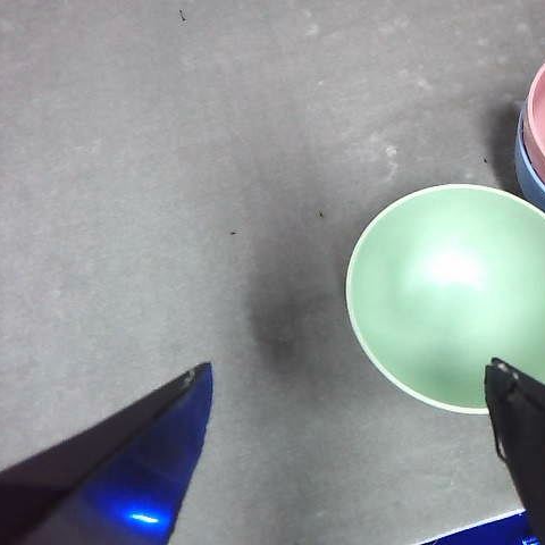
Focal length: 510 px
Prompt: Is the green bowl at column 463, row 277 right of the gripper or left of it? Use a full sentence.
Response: In the photo, the green bowl at column 463, row 277 is found to the right of the gripper.

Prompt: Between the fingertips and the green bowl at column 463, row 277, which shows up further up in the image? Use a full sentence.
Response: In the image, the green bowl at column 463, row 277 appears further up.

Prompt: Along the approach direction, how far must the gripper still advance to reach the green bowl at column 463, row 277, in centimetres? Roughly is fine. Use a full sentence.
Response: Projected onto the approach axis, the distance from the fingertips to the green bowl at column 463, row 277 comes to 25 cm.

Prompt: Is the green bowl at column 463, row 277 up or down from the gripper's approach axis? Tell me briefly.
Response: Shift down.

